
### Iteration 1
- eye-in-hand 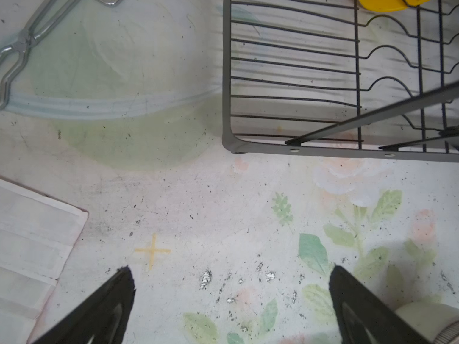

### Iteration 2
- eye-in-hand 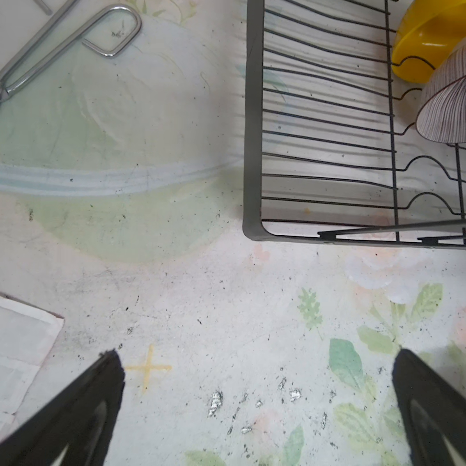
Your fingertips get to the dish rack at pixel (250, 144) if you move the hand 0.3 inches to the left, 1.1 inches up and 7.2 inches forward.
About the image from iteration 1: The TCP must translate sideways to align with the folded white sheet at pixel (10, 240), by 7.4 inches to the left.
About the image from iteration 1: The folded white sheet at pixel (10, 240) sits 6.7 inches from the camera.
